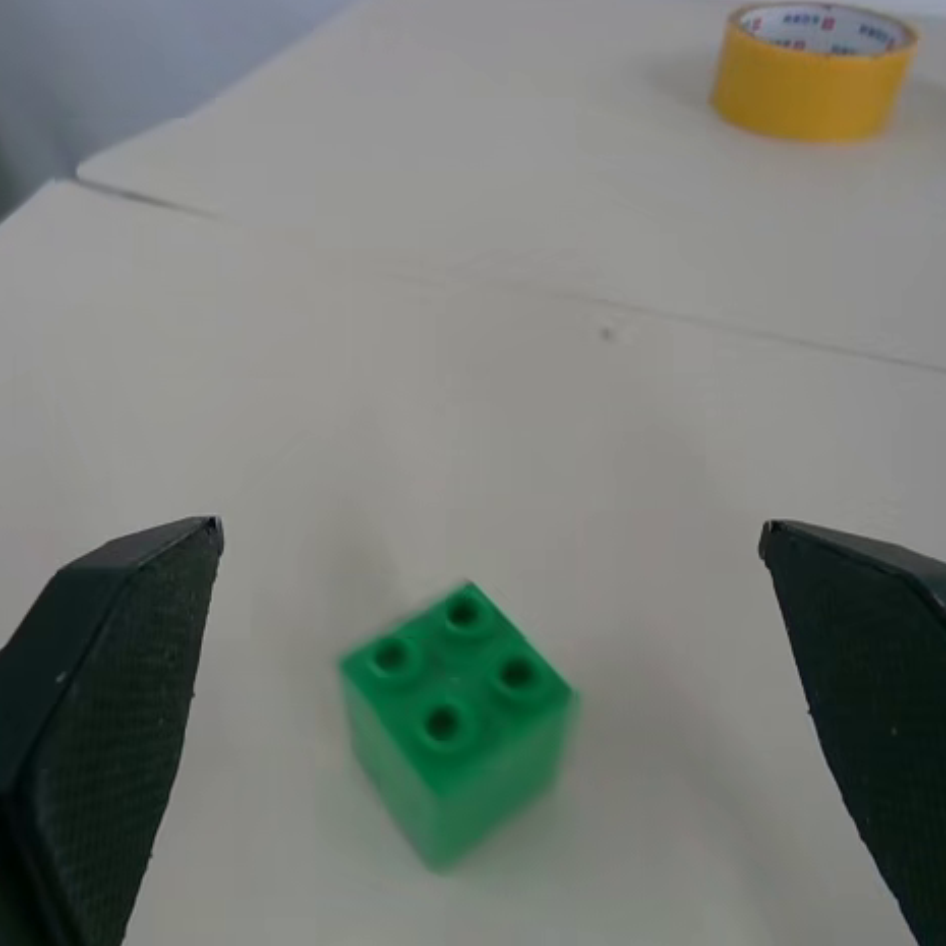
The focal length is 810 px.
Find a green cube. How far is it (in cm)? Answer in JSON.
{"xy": [456, 708], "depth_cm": 13.3}
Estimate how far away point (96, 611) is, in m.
0.07
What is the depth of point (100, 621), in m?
0.07
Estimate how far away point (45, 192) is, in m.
0.34
